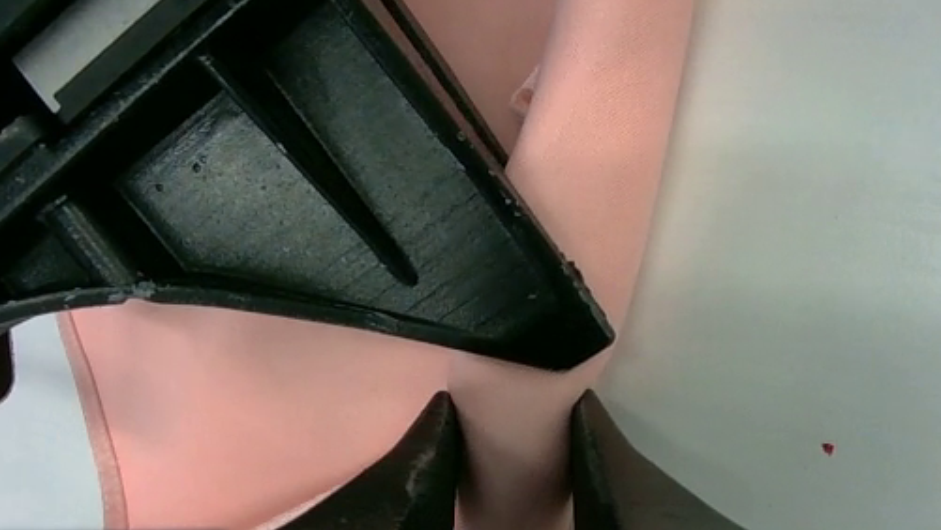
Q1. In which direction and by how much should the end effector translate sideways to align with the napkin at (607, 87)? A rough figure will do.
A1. right by 18 mm

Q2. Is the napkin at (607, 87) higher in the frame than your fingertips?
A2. yes

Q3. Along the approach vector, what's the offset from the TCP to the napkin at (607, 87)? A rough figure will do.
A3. 41 mm

